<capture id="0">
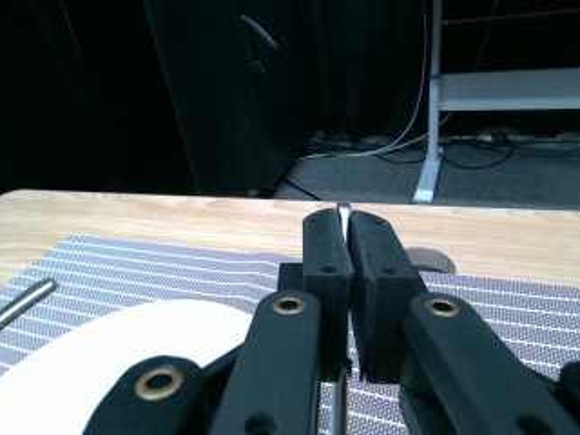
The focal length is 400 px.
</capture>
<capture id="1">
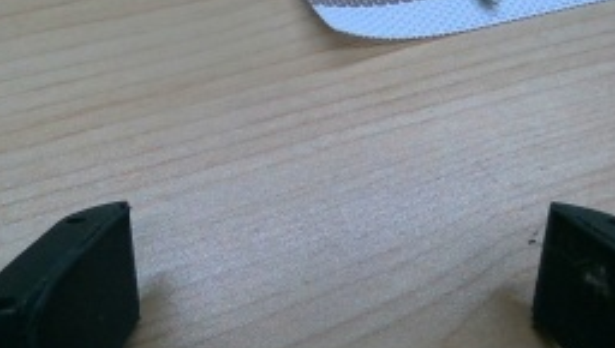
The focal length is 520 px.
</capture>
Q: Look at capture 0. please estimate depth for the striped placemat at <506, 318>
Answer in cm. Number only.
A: 22.9
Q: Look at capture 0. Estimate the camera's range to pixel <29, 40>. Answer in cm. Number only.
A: 121.9
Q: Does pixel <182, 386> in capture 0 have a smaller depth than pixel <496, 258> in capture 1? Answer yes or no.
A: Yes.
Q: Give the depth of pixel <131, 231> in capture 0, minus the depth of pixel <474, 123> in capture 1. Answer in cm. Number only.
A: 26.8
